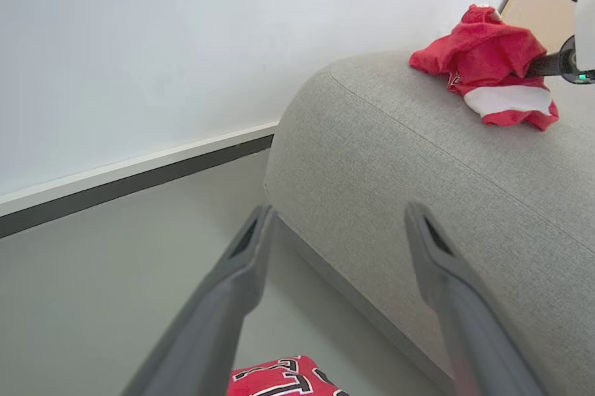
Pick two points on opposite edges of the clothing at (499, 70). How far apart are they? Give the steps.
True size ≈ 15.0 cm
Edges: (451, 33), (558, 117)
Size in pixels = sqrt((558 - 451)^2 + (117 - 33)^2) = 136 px
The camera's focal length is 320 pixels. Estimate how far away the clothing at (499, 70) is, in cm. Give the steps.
Distance = focal length * true size / size in pixels = 320 * 15.0 / 136 = 35.3 cm
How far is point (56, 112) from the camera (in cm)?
40.7
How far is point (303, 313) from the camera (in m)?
0.503
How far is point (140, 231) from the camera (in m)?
0.523
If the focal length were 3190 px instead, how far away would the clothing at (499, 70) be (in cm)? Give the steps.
Distance = focal length * true size / size in pixels = 3190 * 15.0 / 136 = 351.8 cm
